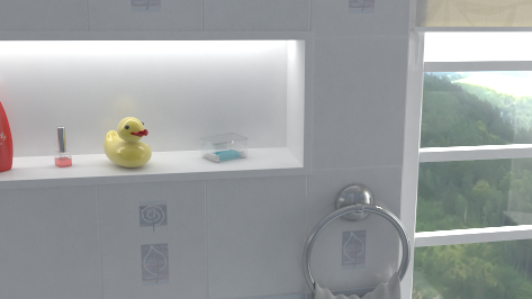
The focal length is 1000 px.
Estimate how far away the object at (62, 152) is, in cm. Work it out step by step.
Endpoints: (63, 126), (63, 167)
Real size ≈ 9.9 cm
Apparent size = 167 - 126 = 41 px
Distance from the camera = focal length × real size / apparent size = 1000 × 9.9 / 41 = 241.5 cm
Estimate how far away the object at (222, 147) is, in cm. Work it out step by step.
Endpoints: (202, 150), (247, 143)
Real size ≈ 11.7 cm
Apparent size = √((247 - 202)² + (150 - 143)²) = 46 px
Distance from the camera = focal length × real size / apparent size = 1000 × 11.7 / 46 = 254.3 cm
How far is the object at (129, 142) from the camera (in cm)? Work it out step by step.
Endpoints: (127, 116), (127, 167)
Real size ≈ 12.3 cm
Apparent size = 167 - 116 = 51 px
Distance from the camera = focal length × real size / apparent size = 1000 × 12.3 / 51 = 241.2 cm
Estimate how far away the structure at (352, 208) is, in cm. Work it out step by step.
Endpoints: (304, 249), (411, 249)
Real size ≈ 27.8 cm
Apparent size = 411 - 304 = 107 px
Distance from the camera = focal length × real size / apparent size = 1000 × 27.8 / 107 = 259.8 cm
